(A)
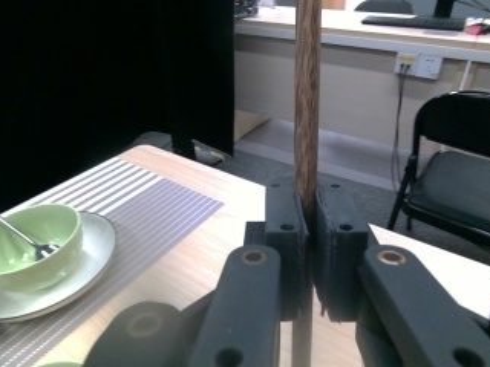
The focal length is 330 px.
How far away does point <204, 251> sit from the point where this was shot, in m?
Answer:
0.48 m
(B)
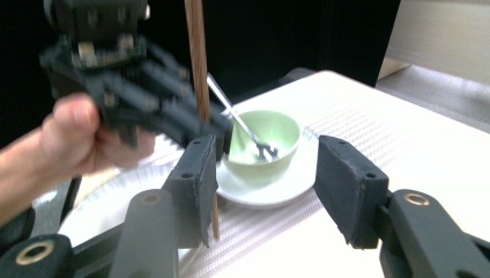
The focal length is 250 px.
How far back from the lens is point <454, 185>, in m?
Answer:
0.32 m
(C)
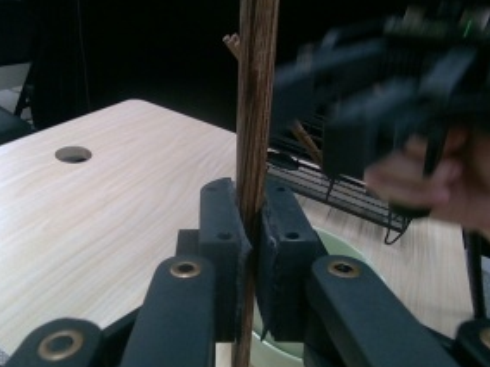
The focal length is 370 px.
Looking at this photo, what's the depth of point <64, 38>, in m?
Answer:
1.33 m
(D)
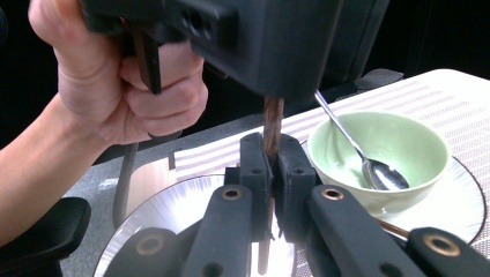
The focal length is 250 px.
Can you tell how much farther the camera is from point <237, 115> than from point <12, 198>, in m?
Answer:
1.23 m
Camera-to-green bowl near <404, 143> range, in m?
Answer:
0.26 m
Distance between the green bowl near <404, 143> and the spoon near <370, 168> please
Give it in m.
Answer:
0.04 m
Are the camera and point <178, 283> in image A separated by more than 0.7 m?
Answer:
No
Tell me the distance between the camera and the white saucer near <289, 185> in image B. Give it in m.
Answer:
0.36 m
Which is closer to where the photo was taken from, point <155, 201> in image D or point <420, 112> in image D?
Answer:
Point <155, 201> in image D
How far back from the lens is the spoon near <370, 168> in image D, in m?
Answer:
0.26 m
